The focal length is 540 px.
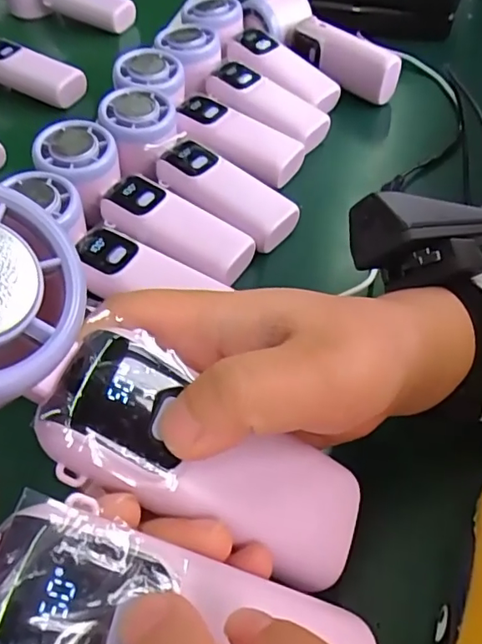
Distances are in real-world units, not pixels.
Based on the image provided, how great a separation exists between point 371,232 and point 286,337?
87 millimetres

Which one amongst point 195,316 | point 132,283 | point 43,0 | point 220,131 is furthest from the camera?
point 43,0

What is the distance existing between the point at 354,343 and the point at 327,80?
35.8 cm

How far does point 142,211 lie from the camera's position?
35.5 cm

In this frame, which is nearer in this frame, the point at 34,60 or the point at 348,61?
the point at 348,61

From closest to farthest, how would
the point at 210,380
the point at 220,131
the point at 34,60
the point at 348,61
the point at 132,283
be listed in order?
the point at 210,380, the point at 132,283, the point at 220,131, the point at 348,61, the point at 34,60

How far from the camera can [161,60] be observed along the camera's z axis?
0.428 metres

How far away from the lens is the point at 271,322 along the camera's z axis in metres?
0.167

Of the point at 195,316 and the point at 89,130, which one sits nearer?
the point at 195,316

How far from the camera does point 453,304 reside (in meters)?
0.222

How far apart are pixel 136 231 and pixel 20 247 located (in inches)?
8.71

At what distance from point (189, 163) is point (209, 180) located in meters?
0.020

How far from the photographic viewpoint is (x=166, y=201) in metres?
0.358

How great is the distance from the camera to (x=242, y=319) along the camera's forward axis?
0.551 ft

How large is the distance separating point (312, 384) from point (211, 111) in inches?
12.80

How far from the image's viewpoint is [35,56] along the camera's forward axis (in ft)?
1.675

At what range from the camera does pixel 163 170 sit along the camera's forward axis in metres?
0.382

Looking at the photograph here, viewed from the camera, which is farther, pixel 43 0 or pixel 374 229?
pixel 43 0

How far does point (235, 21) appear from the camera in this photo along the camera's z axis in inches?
18.79

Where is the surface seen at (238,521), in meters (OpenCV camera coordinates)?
(-0.001, 0.059, 0.163)

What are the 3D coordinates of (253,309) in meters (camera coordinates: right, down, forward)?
(0.004, -0.004, 0.169)

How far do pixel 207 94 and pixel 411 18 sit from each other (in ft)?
0.763

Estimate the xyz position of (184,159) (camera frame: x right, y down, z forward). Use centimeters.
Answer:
(-4.0, -11.5, 37.9)
